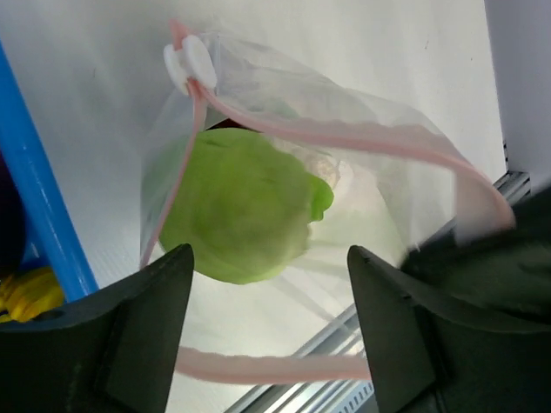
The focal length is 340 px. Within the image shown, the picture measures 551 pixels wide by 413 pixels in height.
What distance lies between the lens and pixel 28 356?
50mm

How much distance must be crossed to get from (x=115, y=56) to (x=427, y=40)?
44.8 cm

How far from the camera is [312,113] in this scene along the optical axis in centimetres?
41.3

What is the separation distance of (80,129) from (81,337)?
0.285 metres

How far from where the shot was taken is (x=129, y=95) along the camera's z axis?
1.029 feet

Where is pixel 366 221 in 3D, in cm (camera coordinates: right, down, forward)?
(13.1, 2.2, 49.2)

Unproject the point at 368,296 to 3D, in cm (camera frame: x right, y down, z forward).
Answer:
(3.3, 3.2, 12.1)

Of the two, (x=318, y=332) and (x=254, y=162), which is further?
(x=318, y=332)

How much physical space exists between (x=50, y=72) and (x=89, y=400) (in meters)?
0.301

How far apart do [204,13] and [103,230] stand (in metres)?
0.236

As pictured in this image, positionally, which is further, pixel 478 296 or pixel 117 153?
pixel 117 153

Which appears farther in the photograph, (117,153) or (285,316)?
(285,316)

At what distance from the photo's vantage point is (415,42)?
502 millimetres

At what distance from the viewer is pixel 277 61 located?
0.387m

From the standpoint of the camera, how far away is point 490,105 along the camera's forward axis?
2.059ft

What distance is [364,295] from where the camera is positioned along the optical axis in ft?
0.414

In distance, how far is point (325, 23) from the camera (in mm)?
415

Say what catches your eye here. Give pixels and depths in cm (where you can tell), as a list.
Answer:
- white slider [191, 63]
- pale green cabbage [237, 206]: 17.4 cm
